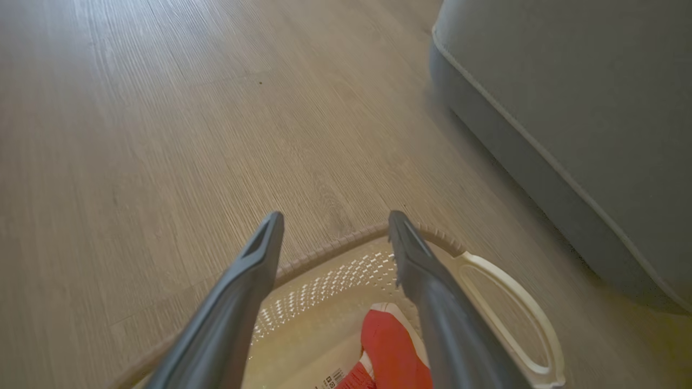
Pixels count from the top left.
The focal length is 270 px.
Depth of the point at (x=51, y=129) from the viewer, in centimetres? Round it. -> Around 36 cm.
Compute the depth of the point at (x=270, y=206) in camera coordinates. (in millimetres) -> About 370 mm.
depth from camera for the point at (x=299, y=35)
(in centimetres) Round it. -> Depth: 57 cm.
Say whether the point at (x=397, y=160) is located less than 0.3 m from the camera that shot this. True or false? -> false
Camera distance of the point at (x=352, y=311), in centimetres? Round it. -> 31 cm from the camera.
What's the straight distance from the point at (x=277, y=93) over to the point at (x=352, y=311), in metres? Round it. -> roughly 0.38 m
